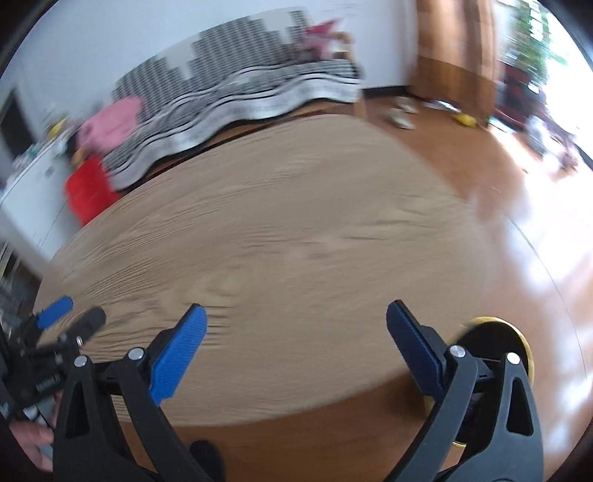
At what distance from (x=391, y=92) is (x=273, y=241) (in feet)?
6.938

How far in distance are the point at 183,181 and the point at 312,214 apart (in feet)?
1.009

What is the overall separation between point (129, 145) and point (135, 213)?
0.804 m

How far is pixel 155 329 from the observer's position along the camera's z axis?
22.0 centimetres

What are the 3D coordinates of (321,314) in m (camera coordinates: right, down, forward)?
(0.021, 0.065, 0.198)

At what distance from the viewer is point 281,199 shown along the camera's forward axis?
0.308 metres

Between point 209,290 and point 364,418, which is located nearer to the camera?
point 364,418

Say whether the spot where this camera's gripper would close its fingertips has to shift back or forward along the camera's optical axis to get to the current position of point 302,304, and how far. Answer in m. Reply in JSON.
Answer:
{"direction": "forward", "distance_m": 0.079}

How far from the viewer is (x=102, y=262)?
334 millimetres

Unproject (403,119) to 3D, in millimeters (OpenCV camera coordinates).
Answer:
(699, -816, 1224)

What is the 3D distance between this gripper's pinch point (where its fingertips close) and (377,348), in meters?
0.091

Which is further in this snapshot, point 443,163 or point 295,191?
point 443,163

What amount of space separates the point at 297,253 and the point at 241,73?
1403 mm

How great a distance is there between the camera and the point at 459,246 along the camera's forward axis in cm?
20.3

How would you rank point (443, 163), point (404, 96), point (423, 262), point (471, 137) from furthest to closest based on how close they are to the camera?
point (404, 96), point (471, 137), point (443, 163), point (423, 262)

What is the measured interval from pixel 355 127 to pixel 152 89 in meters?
1.471

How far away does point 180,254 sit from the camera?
28.7 cm

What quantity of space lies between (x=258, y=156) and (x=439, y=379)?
16.57 inches

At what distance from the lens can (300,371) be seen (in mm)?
169

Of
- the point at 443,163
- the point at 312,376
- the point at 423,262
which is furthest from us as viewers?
the point at 443,163

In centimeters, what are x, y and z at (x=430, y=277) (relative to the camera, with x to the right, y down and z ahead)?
(12.9, 3.4, 19.3)

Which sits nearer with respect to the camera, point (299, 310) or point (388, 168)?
point (299, 310)

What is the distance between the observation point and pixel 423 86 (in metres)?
1.404

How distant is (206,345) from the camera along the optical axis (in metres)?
0.199

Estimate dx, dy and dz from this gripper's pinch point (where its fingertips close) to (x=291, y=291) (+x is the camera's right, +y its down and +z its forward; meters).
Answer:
(-0.007, 0.011, 0.090)

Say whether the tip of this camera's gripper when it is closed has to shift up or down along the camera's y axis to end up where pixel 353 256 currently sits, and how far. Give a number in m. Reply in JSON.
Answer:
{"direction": "up", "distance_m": 0.022}

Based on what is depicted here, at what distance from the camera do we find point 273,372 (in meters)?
0.173
